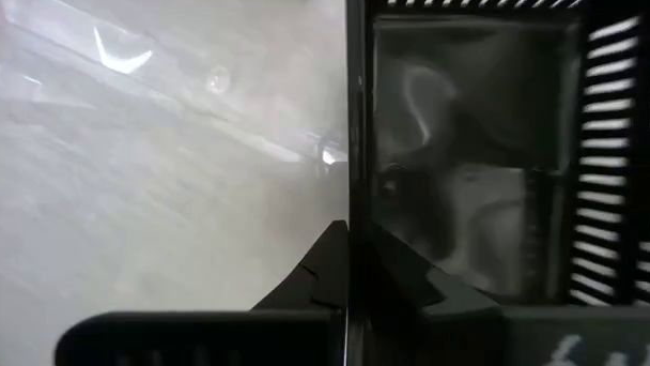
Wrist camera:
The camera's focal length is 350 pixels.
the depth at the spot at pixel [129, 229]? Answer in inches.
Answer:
~8 inches.
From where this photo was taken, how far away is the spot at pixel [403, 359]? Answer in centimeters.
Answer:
~7 centimeters.
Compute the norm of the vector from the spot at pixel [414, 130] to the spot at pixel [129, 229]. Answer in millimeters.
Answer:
~166 millimeters.
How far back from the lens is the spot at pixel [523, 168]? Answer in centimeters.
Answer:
~16 centimeters.
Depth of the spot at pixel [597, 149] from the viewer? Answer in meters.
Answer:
~0.15 meters.
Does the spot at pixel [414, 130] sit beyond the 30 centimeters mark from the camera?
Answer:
No.
